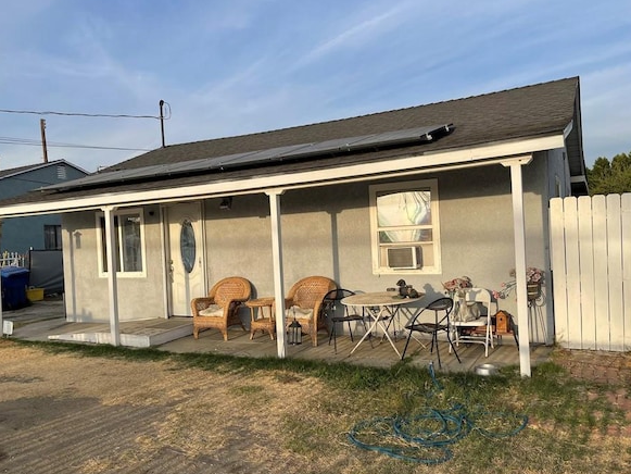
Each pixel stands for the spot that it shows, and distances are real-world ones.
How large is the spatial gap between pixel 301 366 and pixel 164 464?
99.2 inches

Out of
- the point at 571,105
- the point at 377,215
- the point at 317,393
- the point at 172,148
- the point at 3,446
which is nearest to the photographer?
the point at 3,446

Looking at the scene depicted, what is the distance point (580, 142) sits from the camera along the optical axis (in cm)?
959

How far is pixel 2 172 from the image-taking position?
902 inches

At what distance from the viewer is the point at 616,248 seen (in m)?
5.85

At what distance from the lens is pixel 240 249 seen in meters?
8.79

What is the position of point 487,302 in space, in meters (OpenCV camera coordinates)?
(2.11, 0.81, 6.17)

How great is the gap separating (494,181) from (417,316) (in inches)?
82.9

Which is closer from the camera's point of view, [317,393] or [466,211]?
[317,393]

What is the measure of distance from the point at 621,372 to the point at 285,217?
16.7 ft

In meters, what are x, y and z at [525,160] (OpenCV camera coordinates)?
(2.07, -0.76, 4.96)

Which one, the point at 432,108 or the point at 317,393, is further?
the point at 432,108

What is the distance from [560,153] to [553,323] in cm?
323

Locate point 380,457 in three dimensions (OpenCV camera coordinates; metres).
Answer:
(0.46, 1.55, 3.52)

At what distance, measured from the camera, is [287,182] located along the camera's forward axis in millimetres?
6159

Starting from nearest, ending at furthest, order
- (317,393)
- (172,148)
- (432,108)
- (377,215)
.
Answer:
(317,393), (377,215), (432,108), (172,148)

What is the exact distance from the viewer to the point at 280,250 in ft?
21.3

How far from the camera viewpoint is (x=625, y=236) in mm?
5817

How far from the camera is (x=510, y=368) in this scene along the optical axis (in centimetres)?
541

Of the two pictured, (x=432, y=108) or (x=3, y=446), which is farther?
(x=432, y=108)

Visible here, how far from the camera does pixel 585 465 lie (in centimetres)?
320

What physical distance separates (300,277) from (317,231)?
830 millimetres

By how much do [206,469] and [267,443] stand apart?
21.5 inches
